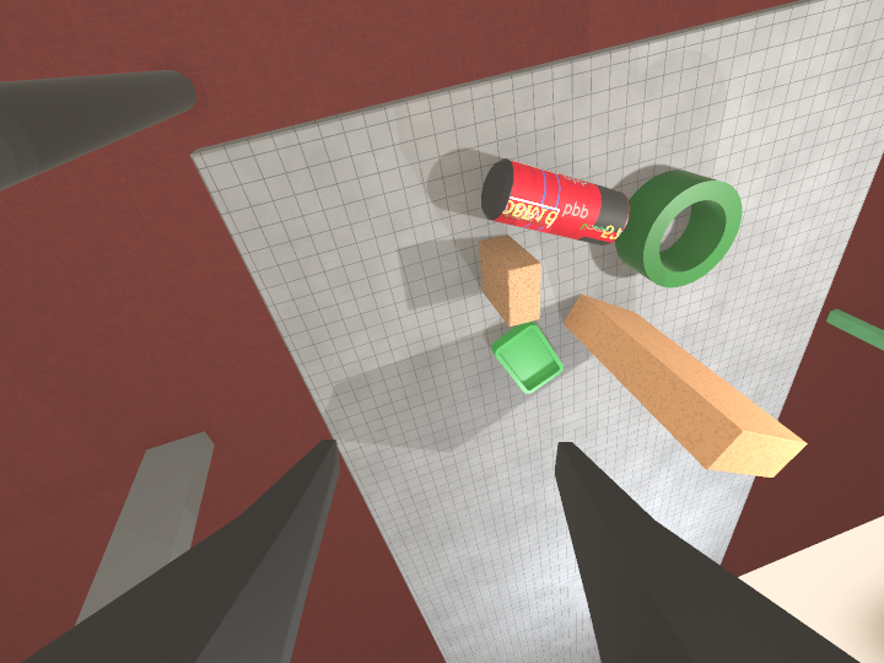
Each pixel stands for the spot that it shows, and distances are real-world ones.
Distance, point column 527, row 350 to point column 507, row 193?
~217 mm
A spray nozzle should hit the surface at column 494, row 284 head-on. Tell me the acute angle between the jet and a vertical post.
~90 degrees
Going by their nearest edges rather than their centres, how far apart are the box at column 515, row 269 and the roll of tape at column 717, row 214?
~125 mm
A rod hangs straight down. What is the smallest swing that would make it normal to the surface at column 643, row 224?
~90 degrees
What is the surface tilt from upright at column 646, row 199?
~0 degrees
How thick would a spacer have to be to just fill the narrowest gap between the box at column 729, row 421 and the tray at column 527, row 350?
~28 mm
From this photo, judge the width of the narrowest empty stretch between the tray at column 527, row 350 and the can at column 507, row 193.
~108 mm
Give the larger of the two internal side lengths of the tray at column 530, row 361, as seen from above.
~84 mm
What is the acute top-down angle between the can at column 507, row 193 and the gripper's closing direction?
~17 degrees
